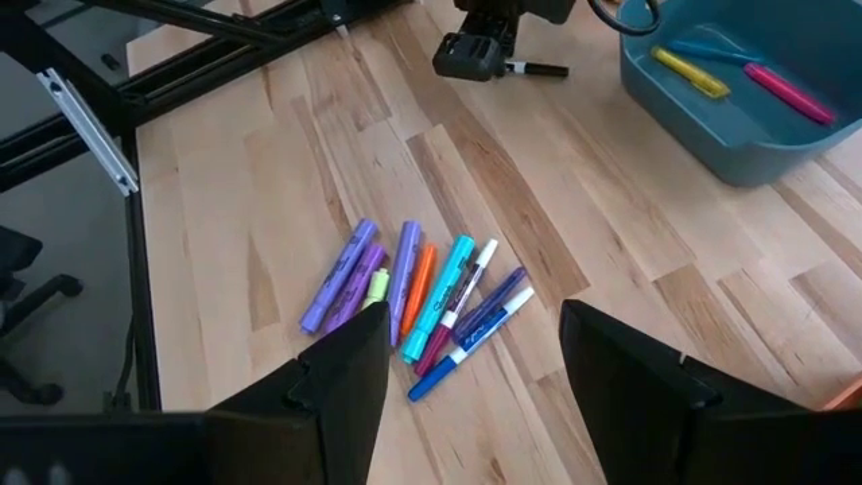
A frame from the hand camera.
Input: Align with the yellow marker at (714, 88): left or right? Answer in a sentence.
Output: Relative to my fingers, the yellow marker at (714, 88) is on my right.
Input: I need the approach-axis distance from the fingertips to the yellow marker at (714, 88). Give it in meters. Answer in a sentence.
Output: Measured along the approach axis, the fingertips are short of the yellow marker at (714, 88) by 0.344 m.
